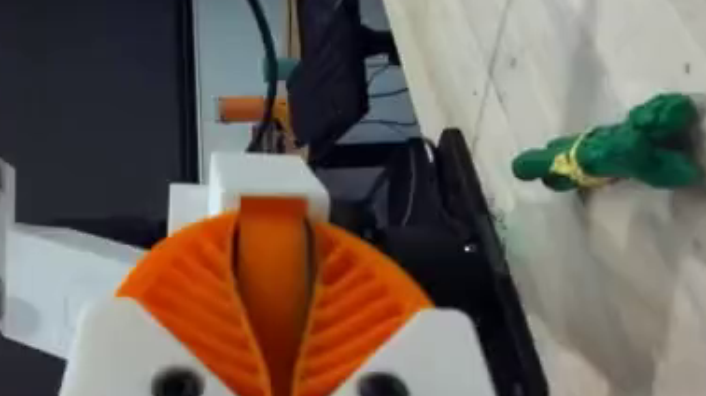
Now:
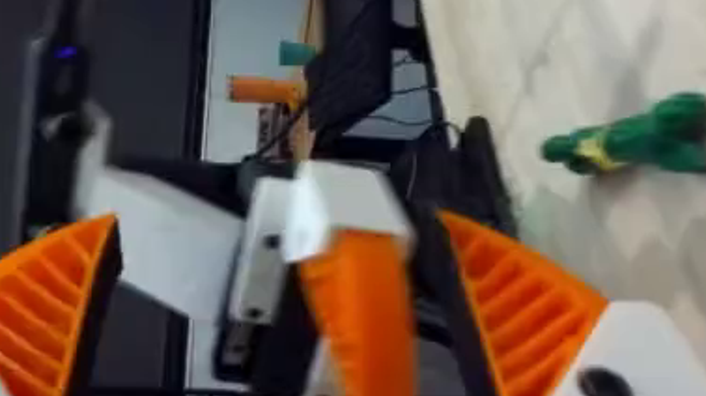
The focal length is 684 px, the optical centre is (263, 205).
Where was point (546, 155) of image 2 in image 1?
[519, 172]
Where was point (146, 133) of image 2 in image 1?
[139, 164]
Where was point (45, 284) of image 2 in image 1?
on the gripper
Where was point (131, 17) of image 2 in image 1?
[114, 49]
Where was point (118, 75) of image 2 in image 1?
[106, 108]
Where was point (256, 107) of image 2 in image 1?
[248, 126]
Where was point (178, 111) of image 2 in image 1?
[169, 138]
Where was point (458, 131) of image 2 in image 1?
[432, 146]
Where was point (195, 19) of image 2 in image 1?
[178, 44]
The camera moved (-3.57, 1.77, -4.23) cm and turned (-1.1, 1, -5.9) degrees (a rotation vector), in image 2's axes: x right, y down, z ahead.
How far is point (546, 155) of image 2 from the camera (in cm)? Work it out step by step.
Match in image 1: (519, 172)
Lens distortion: small
Without the rotation = (519, 172) rotated by (1.1, -1, 5.9) degrees = (508, 185)
Shift in x = 508 - 546 = -38 px
Pixels from centre = 508 - 263 = 245 px
Depth = (focal length * move right - pixels from centre * move ahead) / shift = (684 * (-3.57) - 245 * (-4.23)) / (-38) = (-2441.88 - (-1036.35)) / (-38) = -1405.53 / (-38) = 37.0 cm
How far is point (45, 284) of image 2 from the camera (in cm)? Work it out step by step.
Match in image 1: it moves with the camera, so can't triangulate
Estimated depth ≈ 14.9 cm
